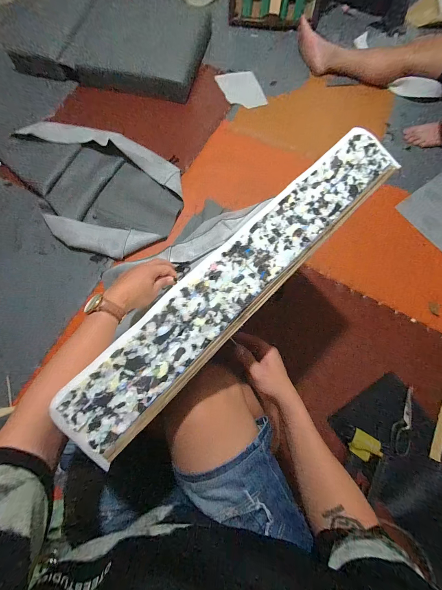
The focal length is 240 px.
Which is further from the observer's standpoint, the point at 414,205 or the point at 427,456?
the point at 414,205

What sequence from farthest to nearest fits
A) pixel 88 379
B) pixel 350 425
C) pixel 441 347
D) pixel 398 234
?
pixel 398 234 → pixel 441 347 → pixel 350 425 → pixel 88 379

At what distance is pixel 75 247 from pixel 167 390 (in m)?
0.748

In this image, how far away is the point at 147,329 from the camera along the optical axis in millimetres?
315

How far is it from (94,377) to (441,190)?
1.326 m

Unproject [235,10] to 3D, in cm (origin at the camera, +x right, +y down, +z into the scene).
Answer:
(7.6, -144.8, 124.2)

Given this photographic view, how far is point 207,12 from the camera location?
125.6 cm

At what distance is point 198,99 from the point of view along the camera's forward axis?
1.111 meters

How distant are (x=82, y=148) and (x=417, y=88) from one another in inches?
55.84

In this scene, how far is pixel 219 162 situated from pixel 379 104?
2.297 ft

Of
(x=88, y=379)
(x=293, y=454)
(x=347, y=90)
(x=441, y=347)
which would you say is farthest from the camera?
(x=347, y=90)

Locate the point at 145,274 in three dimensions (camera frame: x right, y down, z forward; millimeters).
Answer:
(-147, -40, 473)

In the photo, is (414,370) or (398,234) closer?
(414,370)

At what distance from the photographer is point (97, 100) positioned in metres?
1.115

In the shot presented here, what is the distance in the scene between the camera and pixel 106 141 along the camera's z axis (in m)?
0.948

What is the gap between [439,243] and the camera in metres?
0.919

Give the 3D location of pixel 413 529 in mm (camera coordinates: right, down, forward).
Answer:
(551, 670, 697)

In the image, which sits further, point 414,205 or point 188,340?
point 414,205

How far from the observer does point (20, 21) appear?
121.4cm

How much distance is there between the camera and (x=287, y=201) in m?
0.376

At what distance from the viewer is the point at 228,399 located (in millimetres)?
410

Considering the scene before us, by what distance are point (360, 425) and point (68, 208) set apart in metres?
1.221

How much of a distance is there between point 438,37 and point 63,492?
73.14 inches
